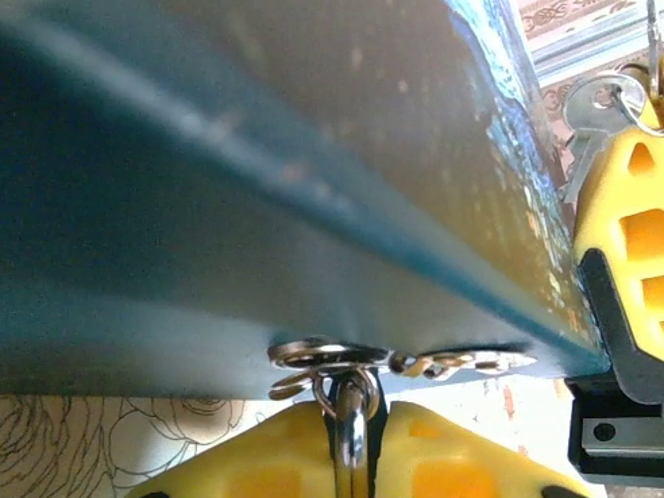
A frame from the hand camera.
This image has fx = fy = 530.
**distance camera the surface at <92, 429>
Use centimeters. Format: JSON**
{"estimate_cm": 8.9}

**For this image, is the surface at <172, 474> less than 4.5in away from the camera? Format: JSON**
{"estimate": true}

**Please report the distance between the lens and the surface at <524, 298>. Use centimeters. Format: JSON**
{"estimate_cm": 6.6}

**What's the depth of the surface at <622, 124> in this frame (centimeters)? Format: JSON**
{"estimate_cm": 9.8}

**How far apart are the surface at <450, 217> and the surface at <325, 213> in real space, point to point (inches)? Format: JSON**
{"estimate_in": 0.7}

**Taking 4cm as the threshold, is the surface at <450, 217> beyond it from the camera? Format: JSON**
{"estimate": true}

